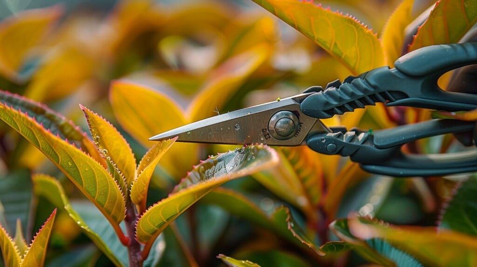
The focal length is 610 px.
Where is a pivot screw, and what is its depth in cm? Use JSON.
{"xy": [283, 125], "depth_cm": 21.6}
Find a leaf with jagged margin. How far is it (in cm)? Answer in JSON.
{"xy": [202, 186], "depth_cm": 18.9}
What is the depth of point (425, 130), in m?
0.219
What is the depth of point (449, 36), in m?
0.221
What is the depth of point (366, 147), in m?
0.220
